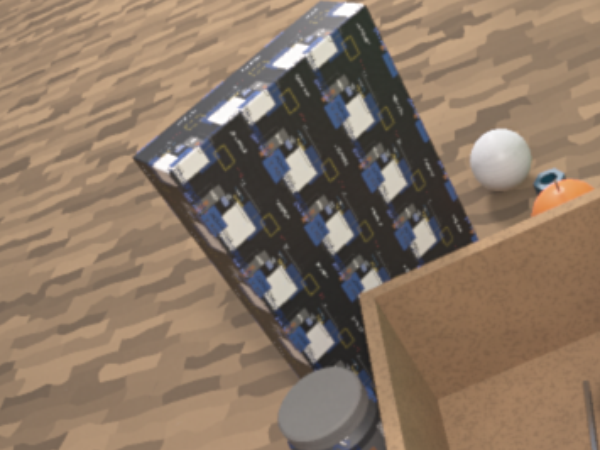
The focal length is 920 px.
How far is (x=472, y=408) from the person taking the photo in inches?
26.43

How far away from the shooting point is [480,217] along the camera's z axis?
847mm

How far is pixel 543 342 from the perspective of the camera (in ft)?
2.196

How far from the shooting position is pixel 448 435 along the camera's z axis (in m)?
0.663

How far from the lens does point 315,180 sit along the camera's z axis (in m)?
0.649

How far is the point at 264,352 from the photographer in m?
0.850
